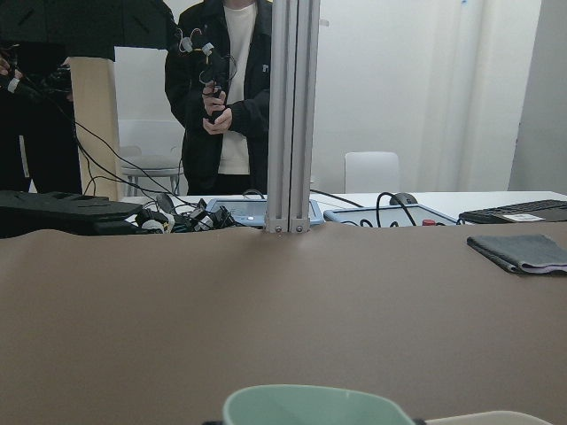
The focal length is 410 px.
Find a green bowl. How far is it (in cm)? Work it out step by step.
Pixel: (264, 405)
Edge pixels: (224, 404), (395, 404)
Apparent size = 395 − 224 = 171 px
Physical size ≈ 8.6 cm
Depth = focal length × physical size ÷ apparent size = 410 × 8.6 ÷ 171 = 20.6 cm
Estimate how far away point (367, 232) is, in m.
0.656
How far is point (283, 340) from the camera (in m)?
0.359
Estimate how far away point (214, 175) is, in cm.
154.6
